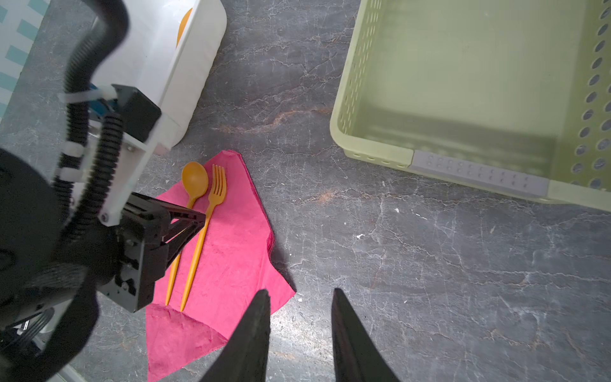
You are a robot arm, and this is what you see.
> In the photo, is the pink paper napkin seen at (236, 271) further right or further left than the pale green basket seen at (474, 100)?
Left.
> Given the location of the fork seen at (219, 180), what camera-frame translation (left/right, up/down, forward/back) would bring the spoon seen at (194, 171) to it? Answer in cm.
3.2 cm to the right, then 1.1 cm down, then 0.2 cm forward.
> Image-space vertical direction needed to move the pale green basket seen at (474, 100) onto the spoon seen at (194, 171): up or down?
Down.
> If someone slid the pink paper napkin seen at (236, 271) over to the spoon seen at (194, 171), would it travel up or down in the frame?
Up.
